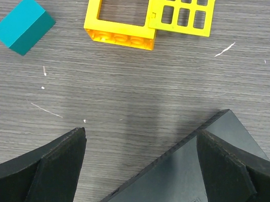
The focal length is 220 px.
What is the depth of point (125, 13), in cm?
22.8
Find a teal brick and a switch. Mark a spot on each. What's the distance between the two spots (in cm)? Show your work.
Teal brick: pixel (24, 25), depth ≈ 20.4 cm
Switch: pixel (172, 188), depth ≈ 18.8 cm
Offset across the image ≈ 20.1 cm
Depth offset = 20.4 − 18.8 = 1.6 cm
Total distance = √(offset across the image² + depth offset²) = √(20.1² + 1.6²) = 20.2 cm
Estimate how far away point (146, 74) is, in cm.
22.2
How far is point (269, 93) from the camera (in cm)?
21.7
